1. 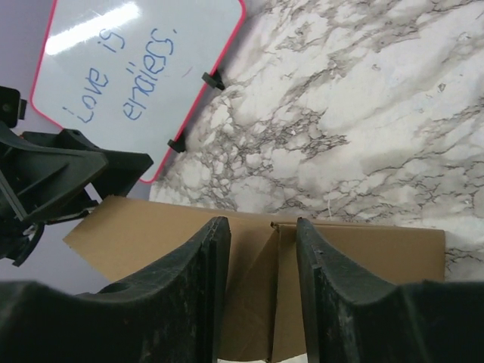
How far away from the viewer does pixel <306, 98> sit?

Approximately 16.3 inches.

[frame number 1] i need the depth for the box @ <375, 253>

Its depth is about 7.4 inches.

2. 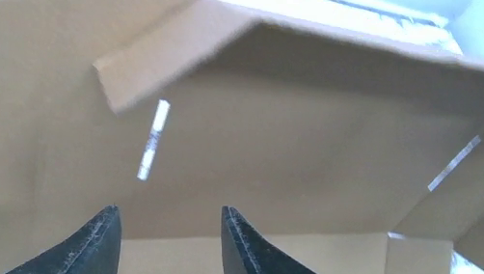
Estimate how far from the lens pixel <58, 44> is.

It's about 6.5 inches away.

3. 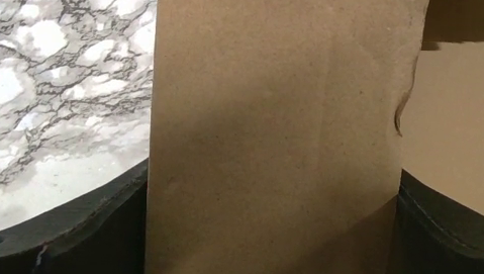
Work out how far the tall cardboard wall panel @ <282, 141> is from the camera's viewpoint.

The depth is 3.9 inches.

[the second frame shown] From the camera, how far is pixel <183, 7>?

I'd say 7.0 inches.

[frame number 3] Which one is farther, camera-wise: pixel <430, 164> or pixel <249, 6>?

Pixel <430, 164>, I'd say.

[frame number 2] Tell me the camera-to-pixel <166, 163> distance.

Pixel <166, 163> sits about 10.0 inches away.

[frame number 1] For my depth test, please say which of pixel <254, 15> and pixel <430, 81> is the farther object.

Pixel <254, 15>.

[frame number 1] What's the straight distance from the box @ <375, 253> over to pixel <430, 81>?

Roughly 7.4 inches.

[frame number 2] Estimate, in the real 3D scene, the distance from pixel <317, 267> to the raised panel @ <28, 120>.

roughly 11.0 inches

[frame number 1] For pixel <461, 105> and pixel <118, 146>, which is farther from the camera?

My answer is pixel <118, 146>.

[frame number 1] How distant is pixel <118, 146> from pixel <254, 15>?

It comes to 14.8 inches.

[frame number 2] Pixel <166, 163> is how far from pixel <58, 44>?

About 4.2 inches apart.

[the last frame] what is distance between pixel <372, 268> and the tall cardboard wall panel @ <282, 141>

About 1.6 inches apart.

